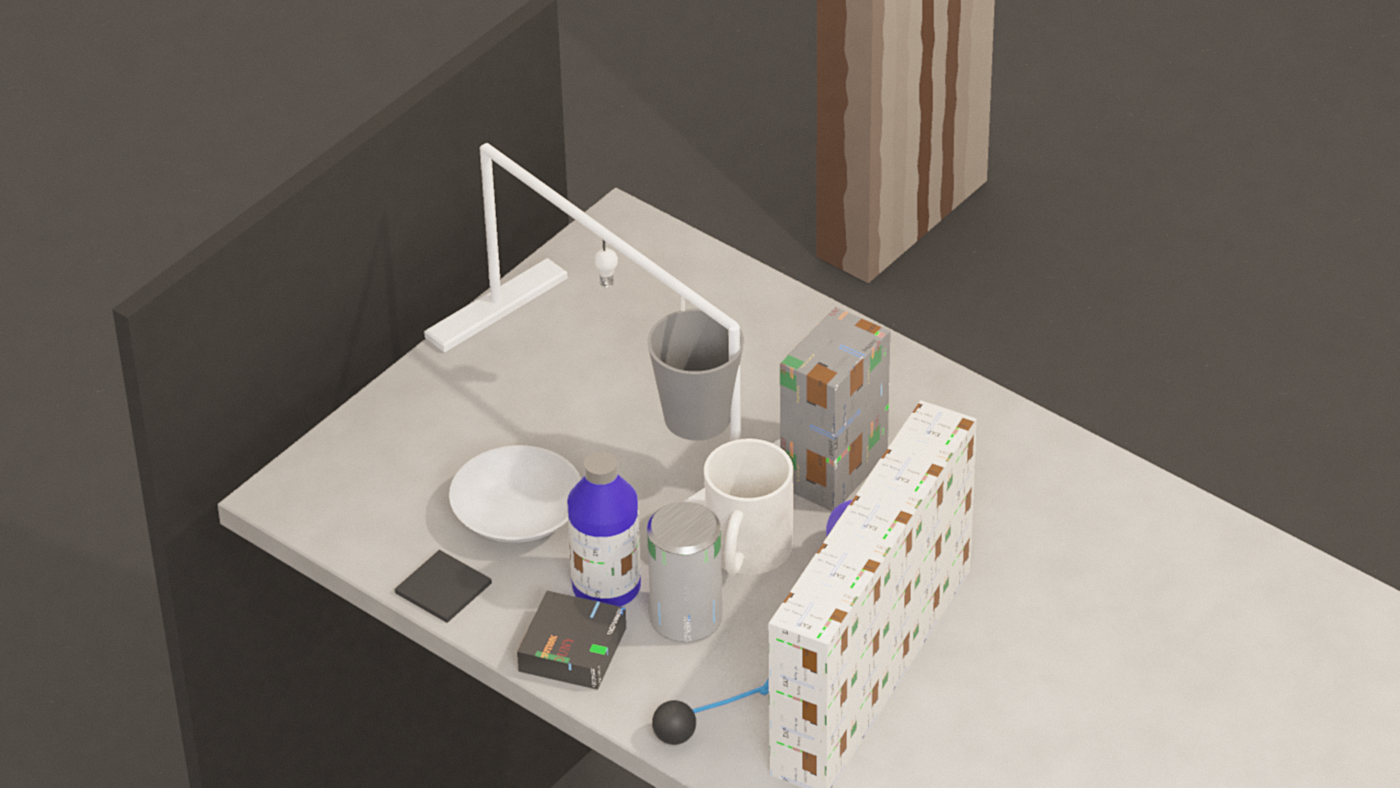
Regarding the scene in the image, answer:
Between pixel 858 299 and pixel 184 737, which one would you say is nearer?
pixel 184 737

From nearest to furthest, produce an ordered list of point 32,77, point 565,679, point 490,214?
point 565,679
point 490,214
point 32,77

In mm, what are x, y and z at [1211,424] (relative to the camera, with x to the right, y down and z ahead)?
(666, 40, 5080)

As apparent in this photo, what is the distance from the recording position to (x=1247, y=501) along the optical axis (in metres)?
4.97

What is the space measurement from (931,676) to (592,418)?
464mm

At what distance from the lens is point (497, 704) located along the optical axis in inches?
175.32

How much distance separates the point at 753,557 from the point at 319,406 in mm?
545

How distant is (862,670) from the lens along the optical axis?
339.1cm

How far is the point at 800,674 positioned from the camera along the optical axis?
3318 millimetres

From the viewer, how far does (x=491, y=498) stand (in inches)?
144.95

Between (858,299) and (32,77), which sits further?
(32,77)

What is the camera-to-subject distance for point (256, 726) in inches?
159.95

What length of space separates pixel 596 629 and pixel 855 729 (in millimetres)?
262

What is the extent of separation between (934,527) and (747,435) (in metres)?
0.34

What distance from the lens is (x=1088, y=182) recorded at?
544.1cm

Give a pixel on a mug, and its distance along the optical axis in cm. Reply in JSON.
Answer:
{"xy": [751, 504], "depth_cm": 354.6}

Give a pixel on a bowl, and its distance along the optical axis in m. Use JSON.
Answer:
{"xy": [514, 493], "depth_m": 3.686}

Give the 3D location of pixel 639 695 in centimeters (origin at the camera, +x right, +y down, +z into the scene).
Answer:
(-5.4, 27.1, 350.0)

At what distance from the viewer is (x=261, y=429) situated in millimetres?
3835
